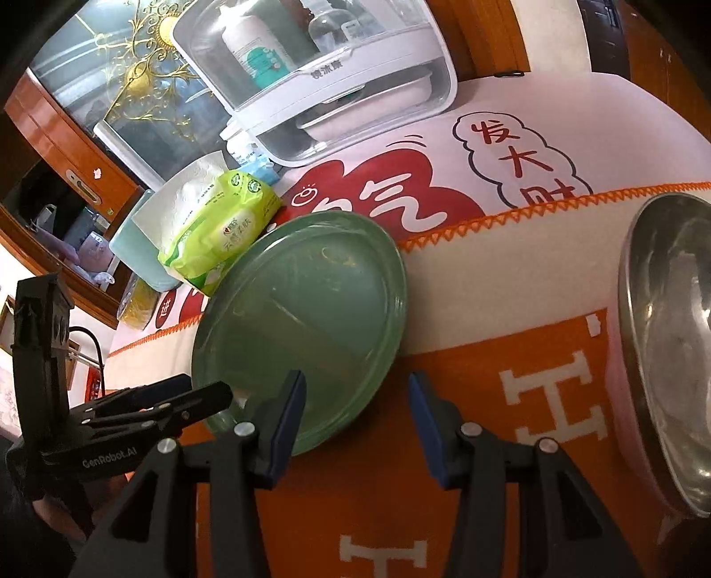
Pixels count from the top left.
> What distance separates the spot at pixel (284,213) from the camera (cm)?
Maybe 27.1 centimetres.
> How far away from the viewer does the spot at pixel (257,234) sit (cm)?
26.2 centimetres.
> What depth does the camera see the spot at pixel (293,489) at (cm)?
It's roughly 12.6 centimetres from the lens.
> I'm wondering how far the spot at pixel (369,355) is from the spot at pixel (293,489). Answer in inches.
Looks like 3.6 inches.
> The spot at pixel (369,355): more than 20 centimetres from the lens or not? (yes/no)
No.
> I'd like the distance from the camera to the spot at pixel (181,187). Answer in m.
Around 0.228 metres.
